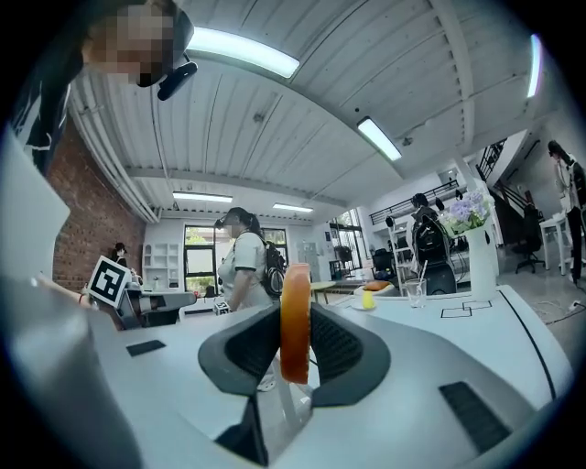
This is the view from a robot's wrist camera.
1. How far from the camera would you say the spot at [362, 154] is?
7.5 feet
2. Compute the depth of the spot at [225, 181] in camera coordinates.
8.1 feet
3. depth check: the spot at [266, 230] beyond the spot at [313, 110]? Write 1 for yes and 0 for no.
1
